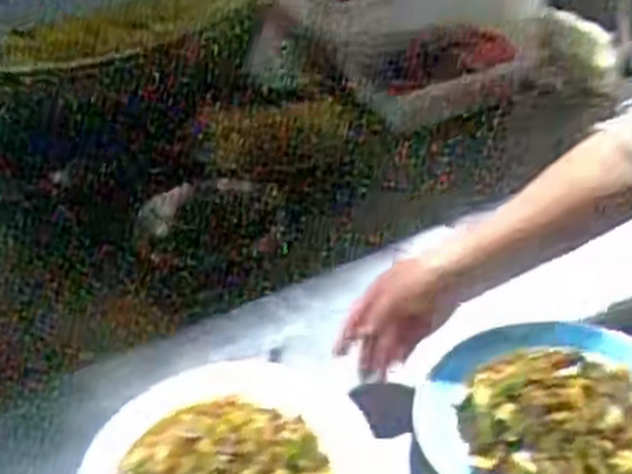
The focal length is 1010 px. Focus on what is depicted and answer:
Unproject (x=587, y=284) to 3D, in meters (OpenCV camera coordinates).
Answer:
(0.272, 0.047, 1.005)

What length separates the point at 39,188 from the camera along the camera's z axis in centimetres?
100.5

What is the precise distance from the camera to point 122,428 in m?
0.943

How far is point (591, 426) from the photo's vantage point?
861 mm

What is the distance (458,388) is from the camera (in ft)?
3.065

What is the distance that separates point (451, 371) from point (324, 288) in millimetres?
190

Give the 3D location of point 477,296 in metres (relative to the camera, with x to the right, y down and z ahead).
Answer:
(0.156, 0.058, 0.969)

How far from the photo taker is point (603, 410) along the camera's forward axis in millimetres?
874

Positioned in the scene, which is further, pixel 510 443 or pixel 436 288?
pixel 436 288

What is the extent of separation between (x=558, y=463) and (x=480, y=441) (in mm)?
68

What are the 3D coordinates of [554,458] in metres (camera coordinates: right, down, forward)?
(0.201, 0.187, 0.843)

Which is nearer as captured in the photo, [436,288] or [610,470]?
[610,470]

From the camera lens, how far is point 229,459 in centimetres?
85.3

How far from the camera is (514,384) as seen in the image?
88.2cm

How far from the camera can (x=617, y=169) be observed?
3.215 feet

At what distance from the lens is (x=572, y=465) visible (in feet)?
2.749

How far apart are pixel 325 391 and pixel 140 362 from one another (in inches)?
7.82

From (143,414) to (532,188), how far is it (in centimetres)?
43.1

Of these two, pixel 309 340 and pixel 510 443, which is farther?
pixel 309 340

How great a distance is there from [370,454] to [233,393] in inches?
5.82

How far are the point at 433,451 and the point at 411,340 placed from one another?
0.398 ft
